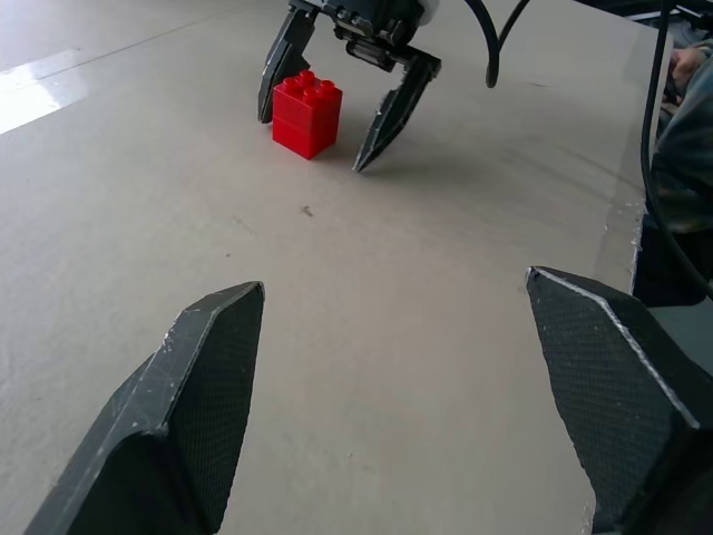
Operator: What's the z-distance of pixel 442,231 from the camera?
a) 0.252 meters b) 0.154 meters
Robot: a
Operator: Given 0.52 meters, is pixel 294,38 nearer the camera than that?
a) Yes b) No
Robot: a
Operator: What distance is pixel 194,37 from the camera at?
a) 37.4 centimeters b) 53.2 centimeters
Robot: a
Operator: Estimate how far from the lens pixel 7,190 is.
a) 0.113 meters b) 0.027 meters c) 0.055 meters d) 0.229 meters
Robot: d
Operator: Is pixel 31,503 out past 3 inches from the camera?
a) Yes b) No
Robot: a
